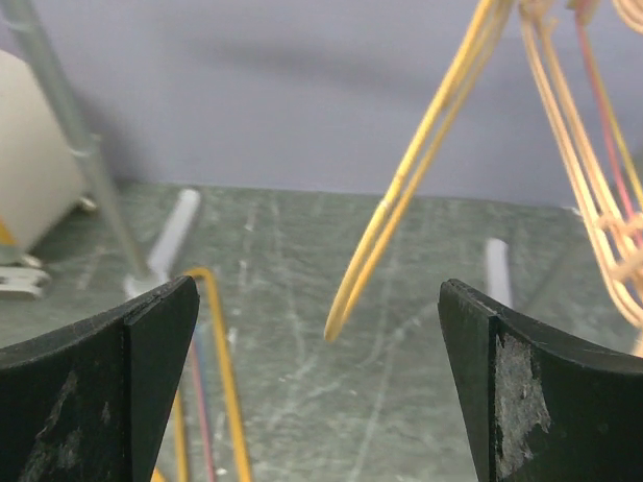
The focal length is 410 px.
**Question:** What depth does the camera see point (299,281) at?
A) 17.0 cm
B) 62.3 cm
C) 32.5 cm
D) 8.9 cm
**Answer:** B) 62.3 cm

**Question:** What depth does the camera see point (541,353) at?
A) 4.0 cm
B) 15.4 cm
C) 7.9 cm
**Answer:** C) 7.9 cm

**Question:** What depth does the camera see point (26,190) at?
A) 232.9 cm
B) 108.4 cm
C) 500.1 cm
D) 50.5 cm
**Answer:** D) 50.5 cm

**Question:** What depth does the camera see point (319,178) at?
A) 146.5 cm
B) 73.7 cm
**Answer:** B) 73.7 cm

